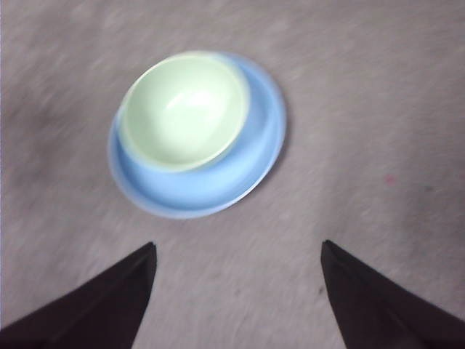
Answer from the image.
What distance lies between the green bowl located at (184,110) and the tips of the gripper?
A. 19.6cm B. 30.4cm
B
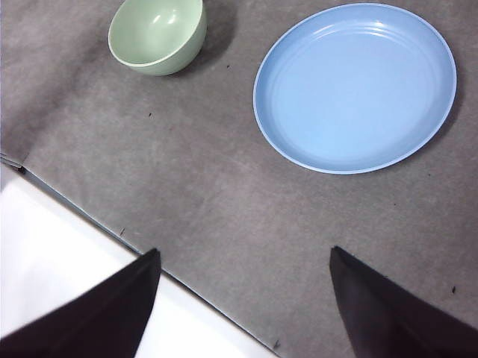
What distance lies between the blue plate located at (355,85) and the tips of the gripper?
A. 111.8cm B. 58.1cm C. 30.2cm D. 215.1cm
C
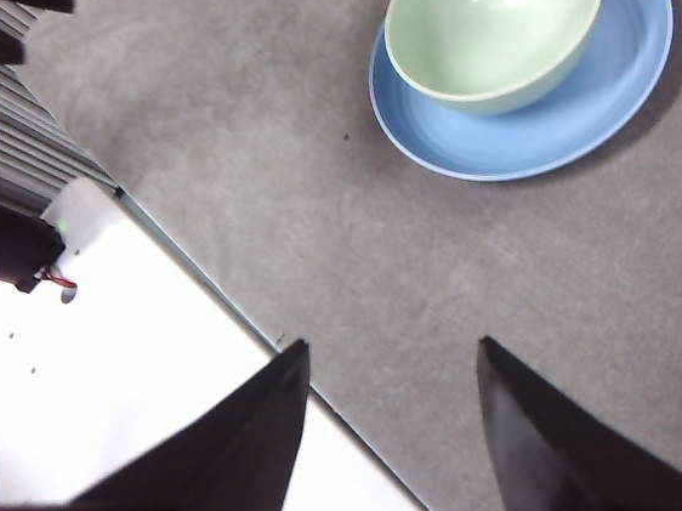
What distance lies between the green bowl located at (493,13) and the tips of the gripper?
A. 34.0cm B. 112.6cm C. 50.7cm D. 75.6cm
A
